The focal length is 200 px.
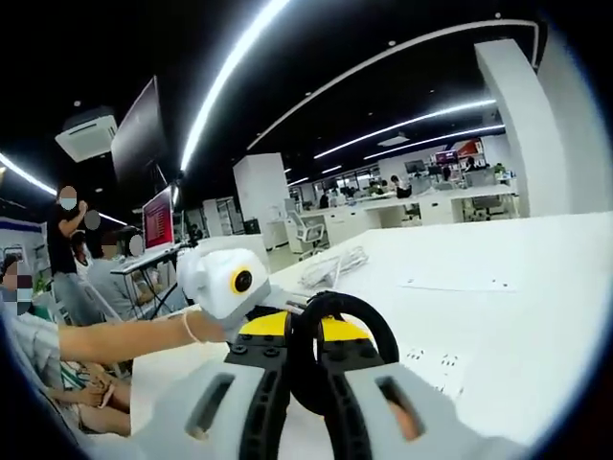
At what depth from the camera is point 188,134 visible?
2.95 m

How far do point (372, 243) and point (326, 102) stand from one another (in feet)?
11.14

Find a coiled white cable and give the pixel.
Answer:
[335,268]

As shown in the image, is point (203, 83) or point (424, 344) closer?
point (424, 344)

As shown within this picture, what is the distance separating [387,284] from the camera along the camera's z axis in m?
0.43

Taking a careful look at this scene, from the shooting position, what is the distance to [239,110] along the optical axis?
114.31 inches

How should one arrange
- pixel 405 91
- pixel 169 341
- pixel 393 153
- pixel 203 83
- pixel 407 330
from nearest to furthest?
1. pixel 169 341
2. pixel 407 330
3. pixel 203 83
4. pixel 405 91
5. pixel 393 153

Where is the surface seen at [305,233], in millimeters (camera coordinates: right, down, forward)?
(-11, 70, 3339)

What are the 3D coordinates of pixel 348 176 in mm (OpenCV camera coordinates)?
(1092, -1347, 5003)

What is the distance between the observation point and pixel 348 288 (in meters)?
0.47

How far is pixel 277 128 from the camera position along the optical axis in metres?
3.98

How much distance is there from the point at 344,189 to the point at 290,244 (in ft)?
6.40

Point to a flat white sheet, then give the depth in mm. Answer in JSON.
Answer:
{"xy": [460, 285], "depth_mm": 307}

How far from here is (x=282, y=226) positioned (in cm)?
469.1

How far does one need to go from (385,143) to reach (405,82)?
7.054 feet

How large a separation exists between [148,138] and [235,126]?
338.1 cm

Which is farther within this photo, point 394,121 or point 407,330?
point 394,121

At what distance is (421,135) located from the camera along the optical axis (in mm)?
4170

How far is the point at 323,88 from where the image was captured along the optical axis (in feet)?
8.46
